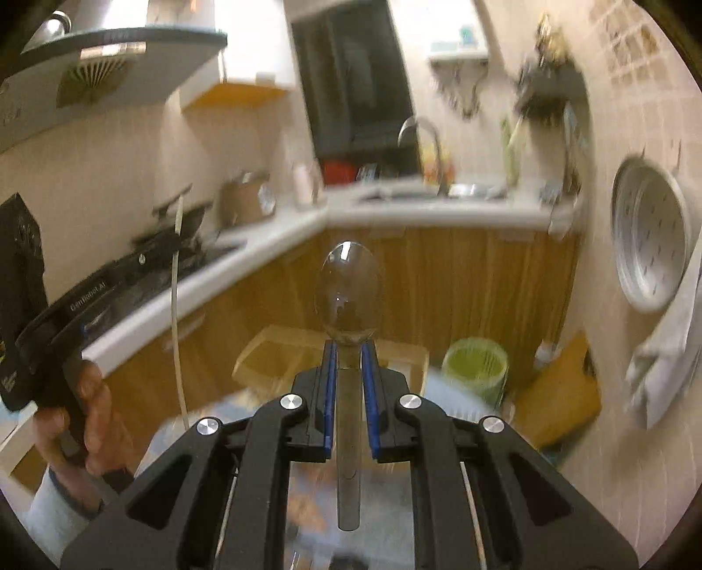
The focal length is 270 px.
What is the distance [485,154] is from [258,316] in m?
1.353

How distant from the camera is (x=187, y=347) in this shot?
609 mm

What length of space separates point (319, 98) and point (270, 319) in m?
1.496

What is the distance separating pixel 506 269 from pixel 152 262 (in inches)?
41.09

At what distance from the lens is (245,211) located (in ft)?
3.810

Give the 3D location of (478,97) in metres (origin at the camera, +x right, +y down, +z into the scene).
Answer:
(0.676, -0.992, 1.043)

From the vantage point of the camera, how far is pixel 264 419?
71 mm

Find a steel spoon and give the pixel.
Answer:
(348, 293)

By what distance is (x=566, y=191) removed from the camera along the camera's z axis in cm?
62.6

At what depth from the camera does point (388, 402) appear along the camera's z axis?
0.084m

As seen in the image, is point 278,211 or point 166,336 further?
point 278,211

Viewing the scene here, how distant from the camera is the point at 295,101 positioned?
1.387m

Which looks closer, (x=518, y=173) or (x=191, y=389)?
(x=191, y=389)

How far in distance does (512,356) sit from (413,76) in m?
1.541

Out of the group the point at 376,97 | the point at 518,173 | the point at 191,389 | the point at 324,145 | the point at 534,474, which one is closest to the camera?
the point at 534,474

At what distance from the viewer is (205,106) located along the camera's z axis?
40.51 inches

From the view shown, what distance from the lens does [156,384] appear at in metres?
0.516

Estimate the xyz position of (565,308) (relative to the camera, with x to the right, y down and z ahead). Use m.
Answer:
(0.869, 0.088, 0.834)
